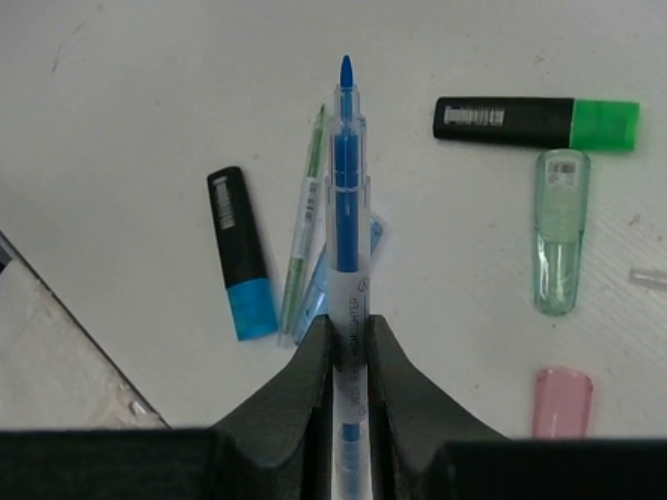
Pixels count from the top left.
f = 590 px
which is nearer, the spot at pixel (249, 267) or the spot at pixel (565, 190)
the spot at pixel (565, 190)
Please compare the spot at pixel (446, 429) and the spot at pixel (29, 125) and say which is nearer to the camera.
the spot at pixel (446, 429)
Say the depth of the spot at pixel (541, 490). No need to be exact.
32 mm
How far away does the spot at pixel (146, 362) sit from the point where this was shot? No need to be exact.
382 mm
depth of the spot at pixel (395, 41)
No need to be exact.
350 mm
